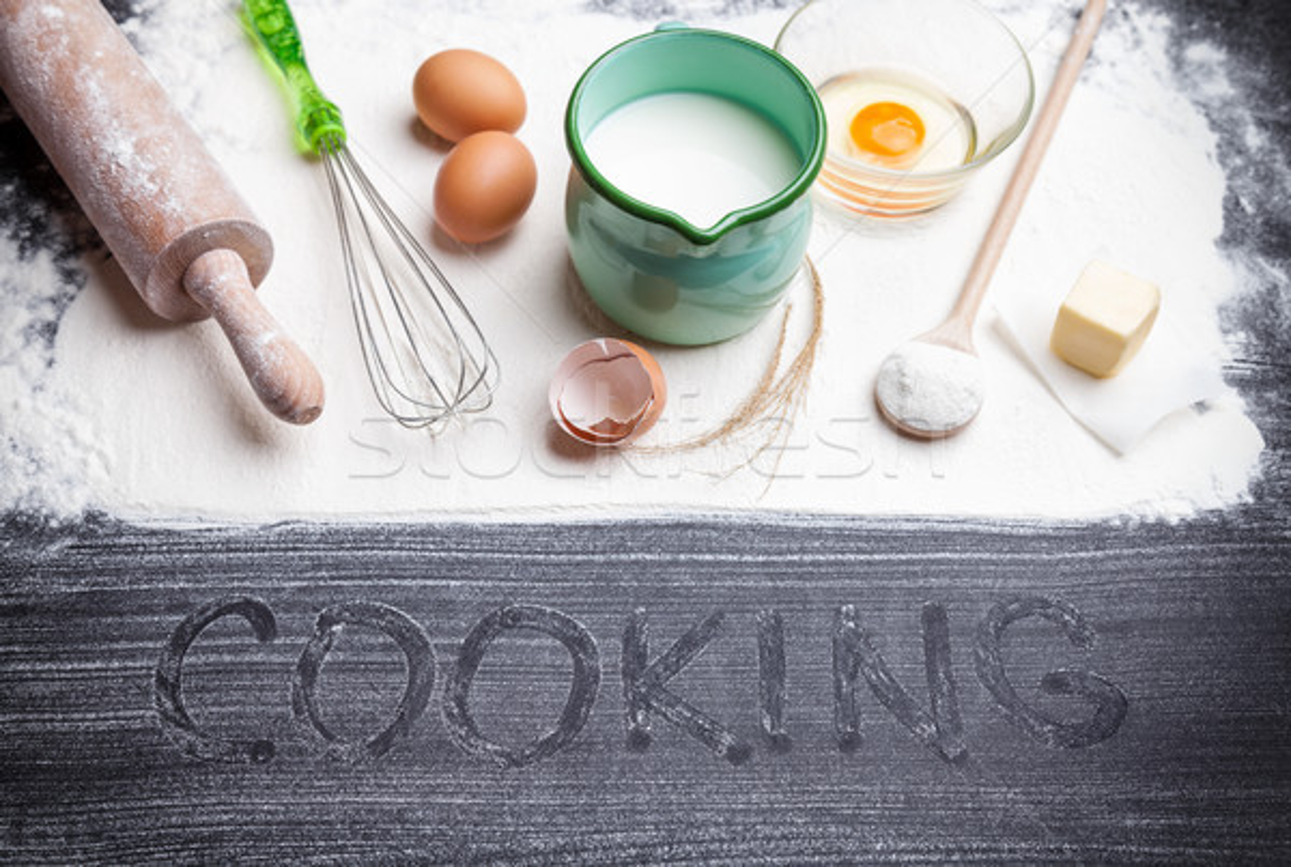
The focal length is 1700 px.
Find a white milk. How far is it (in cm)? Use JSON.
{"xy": [693, 155], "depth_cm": 75.4}
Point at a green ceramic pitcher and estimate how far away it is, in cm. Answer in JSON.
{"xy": [663, 242], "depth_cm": 70.7}
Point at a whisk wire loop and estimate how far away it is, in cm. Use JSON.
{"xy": [405, 308], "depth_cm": 79.3}
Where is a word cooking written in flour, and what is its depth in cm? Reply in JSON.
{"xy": [646, 683], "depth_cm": 72.7}
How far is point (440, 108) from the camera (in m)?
0.80
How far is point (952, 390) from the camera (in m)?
0.77
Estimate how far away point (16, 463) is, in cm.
76.2
